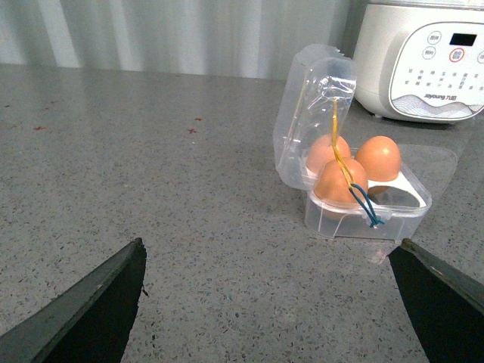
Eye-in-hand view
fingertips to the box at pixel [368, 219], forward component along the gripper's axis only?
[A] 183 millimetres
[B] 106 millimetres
B
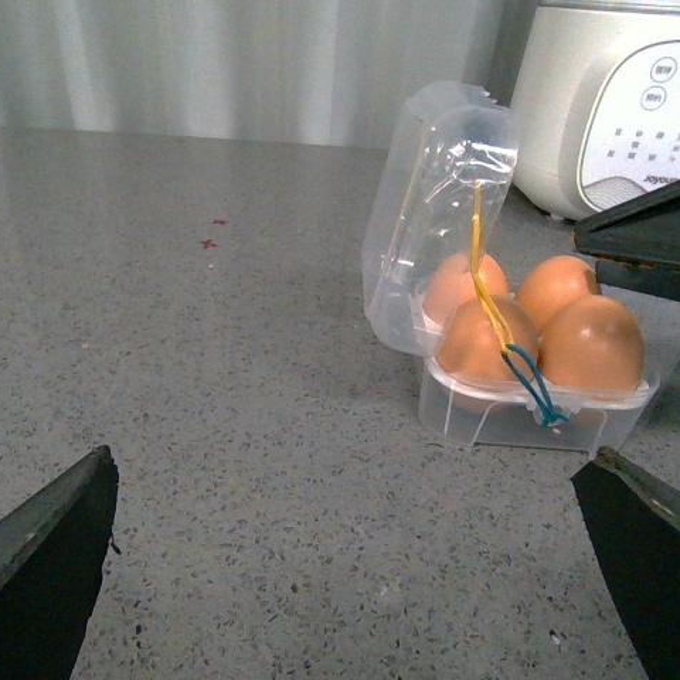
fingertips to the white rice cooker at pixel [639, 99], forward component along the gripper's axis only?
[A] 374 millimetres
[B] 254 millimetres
A
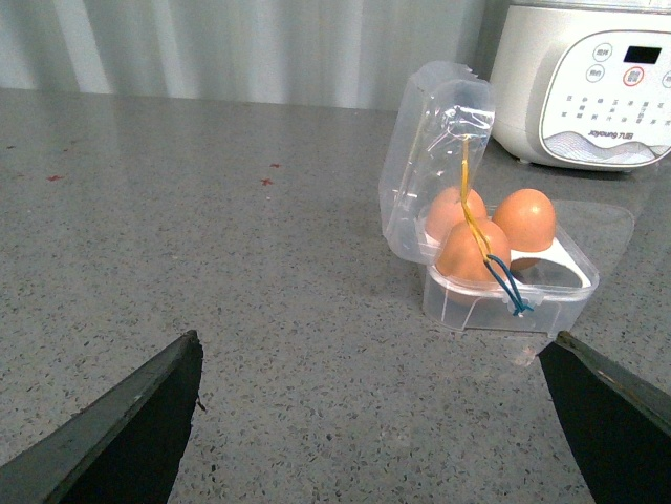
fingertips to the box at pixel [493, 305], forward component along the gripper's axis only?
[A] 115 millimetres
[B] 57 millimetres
A
